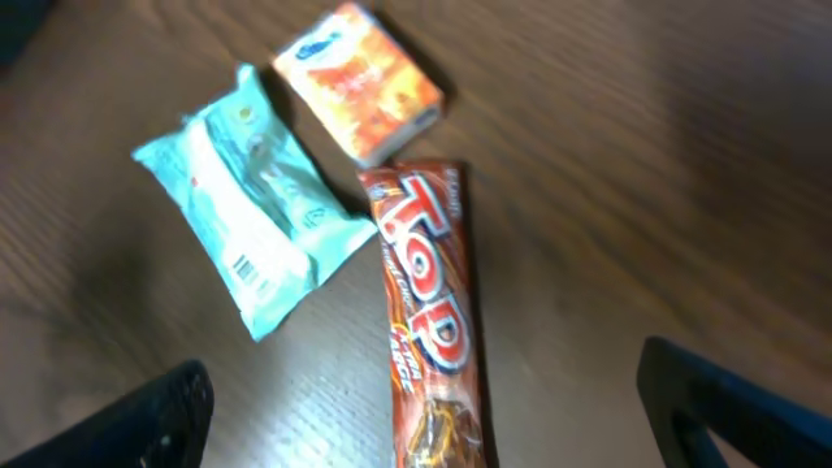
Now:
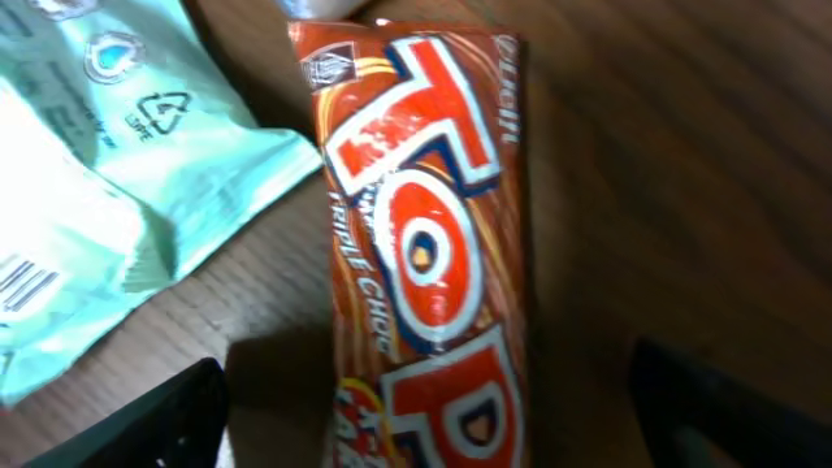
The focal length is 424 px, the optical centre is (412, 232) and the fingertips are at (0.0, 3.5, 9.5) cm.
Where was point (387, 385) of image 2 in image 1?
[410, 322]
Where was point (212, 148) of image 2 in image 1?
[334, 230]
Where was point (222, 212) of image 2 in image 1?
[337, 256]
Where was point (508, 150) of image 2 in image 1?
[455, 219]
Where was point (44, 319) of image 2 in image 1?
[270, 304]
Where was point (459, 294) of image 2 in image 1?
[433, 280]
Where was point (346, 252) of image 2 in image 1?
[390, 268]
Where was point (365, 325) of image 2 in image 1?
[400, 299]
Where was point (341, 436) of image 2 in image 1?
[393, 348]
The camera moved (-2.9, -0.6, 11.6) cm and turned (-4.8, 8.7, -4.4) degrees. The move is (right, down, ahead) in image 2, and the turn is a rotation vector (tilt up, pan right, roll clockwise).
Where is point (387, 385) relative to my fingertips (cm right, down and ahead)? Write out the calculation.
Same point in image 1: (410, 322)
Lens distortion: small
Corrected for the turn = (410, 322) rotated by (4.8, -8.7, 4.4) degrees = (340, 283)
Parallax in y = 283 - 385 = -102 px
Pixels from centre = 283 - 232 = 51 px
Depth = (focal length * move down - pixels from centre * move ahead) / parallax = (424 * (-0.6) - 51 * 11.6) / (-102) = (-254.4 - 591.6) / (-102) = -846 / (-102) = 8.3 cm
Right of the camera = (x - centre x) * depth / focal length = (387 - 412) * 8.3 / 424 = -0.5 cm
Down from the camera = (y - centre y) * depth / focal length = (385 - 232) * 8.3 / 424 = 3.0 cm
From the fingertips = (right, down, depth) - fingertips = (-0.5, 3.0, 8.3) - (0.0, 3.5, 9.5) = (-0.5, -0.5, -1.2) cm
Would closing now pinch that exact spot? yes
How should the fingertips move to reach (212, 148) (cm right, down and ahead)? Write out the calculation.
Same point in image 1: (334, 230)
Lens distortion: small
Corrected for the turn = (334, 230) rotated by (4.8, -8.7, 4.4) degrees = (266, 185)
Parallax in x = 266 - 212 = 54 px
Pixels from centre = 266 - 412 = -146 px
Depth = (focal length * move right - pixels from centre * move ahead) / parallax = (424 * (-2.9) - (-146) * 11.6) / 54 = (-1229.6 - (-1693.6)) / 54 = 464 / 54 = 8.6 cm
Right of the camera = (x - centre x) * depth / focal length = (212 - 412) * 8.6 / 424 = -4.1 cm
Down from the camera = (y - centre y) * depth / focal length = (148 - 232) * 8.6 / 424 = -1.7 cm
From the fingertips = (right, down, depth) - fingertips = (-4.1, -1.7, 8.6) - (0.0, 3.5, 9.5) = (-4.1, -5.2, -0.9) cm
Would closing now pinch that exact spot? no
